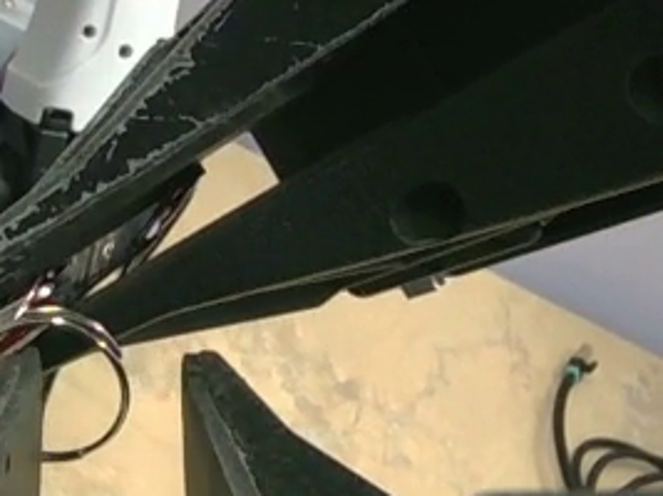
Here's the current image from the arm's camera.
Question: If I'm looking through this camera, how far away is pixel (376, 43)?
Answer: 14.9 centimetres

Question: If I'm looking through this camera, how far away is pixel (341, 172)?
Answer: 14.5 centimetres

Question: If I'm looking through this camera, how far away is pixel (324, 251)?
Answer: 14.8 centimetres

